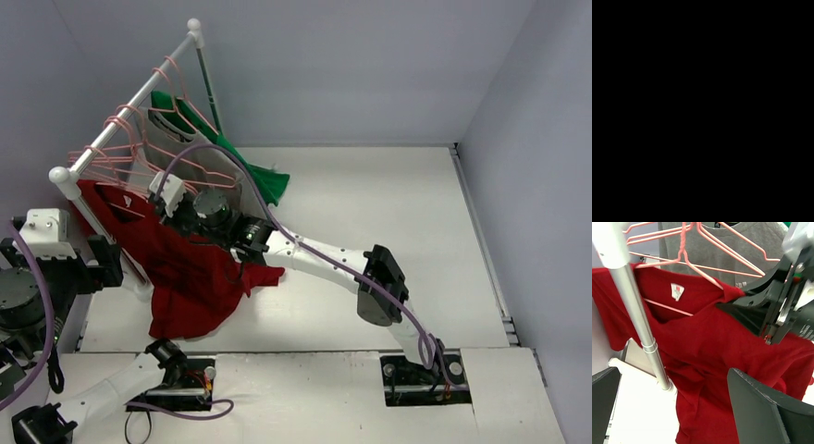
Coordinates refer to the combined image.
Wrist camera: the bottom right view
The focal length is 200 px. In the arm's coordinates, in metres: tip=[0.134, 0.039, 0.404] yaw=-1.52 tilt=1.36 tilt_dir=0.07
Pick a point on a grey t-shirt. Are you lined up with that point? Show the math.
Grey t-shirt: at (743, 243)
Spot straight below the gripper: (689, 427)
Error right in the picture ≈ 0.125 m
Error up in the picture ≈ 0.330 m
Picture right, in the arm's axes = (cos(yaw), sin(yaw)) = (cos(-1.52), sin(-1.52)) = (0.051, -0.999)
Picture up, in the arm's axes = (-sin(yaw), cos(yaw)) = (0.999, 0.051)
Move = error right * picture right + error up * picture up = 0.125 * (0.051, -0.999) + 0.330 * (0.999, 0.051) = (0.336, -0.108) m
Goal = tip + move = (0.134, 0.039) + (0.336, -0.108) = (0.470, -0.069) m
Length of the move = sqrt(0.336^2 + (-0.108)^2) = 0.353 m
Lined up (within 0.02 m)? 0.353 >= 0.02, so no
